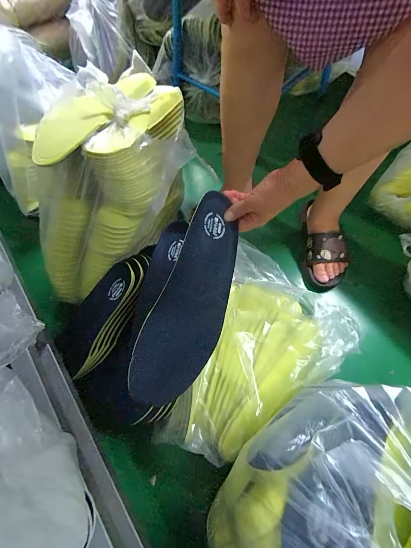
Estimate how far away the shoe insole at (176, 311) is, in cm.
36.5
